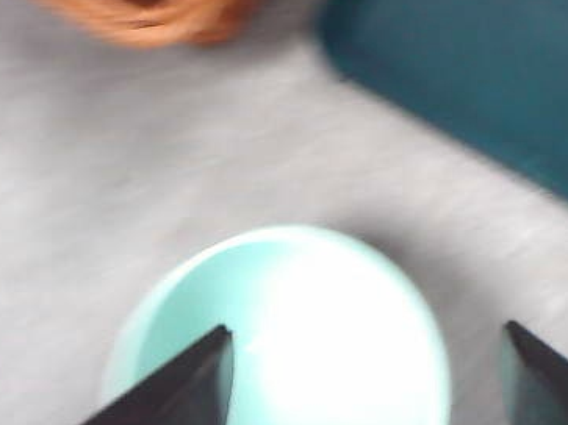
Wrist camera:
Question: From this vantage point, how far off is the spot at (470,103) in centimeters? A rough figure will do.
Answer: ~31 cm

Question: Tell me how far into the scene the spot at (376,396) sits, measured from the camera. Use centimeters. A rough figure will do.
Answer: ~29 cm

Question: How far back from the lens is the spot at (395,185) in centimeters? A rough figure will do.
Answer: ~31 cm

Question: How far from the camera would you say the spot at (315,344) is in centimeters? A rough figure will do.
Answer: ~30 cm

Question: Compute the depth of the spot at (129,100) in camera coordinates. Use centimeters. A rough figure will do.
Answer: ~37 cm

